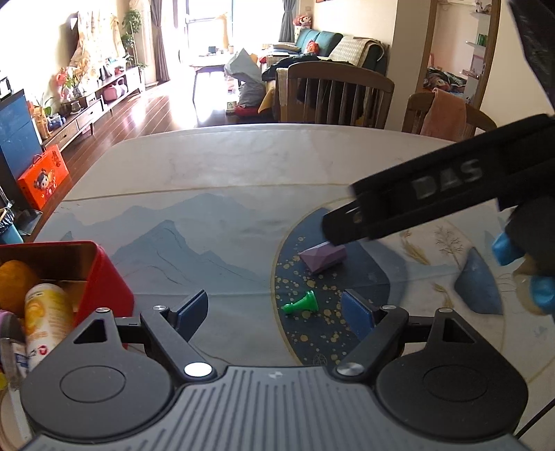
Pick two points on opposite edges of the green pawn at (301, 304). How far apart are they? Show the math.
Actual size ≈ 2.6 cm
Edges: (283, 311), (316, 300)
Size in the image = √((316 − 283)² + (311 − 300)²) = 35 px
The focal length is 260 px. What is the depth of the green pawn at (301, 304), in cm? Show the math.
Depth = focal length × actual size ÷ size in the image = 260 × 2.6 ÷ 35 = 19.3 cm
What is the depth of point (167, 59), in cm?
344.4
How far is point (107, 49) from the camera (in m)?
2.327
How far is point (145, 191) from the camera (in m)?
0.294
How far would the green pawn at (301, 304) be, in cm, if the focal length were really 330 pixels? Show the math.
Depth = focal length × actual size ÷ size in the image = 330 × 2.6 ÷ 35 = 24.5 cm
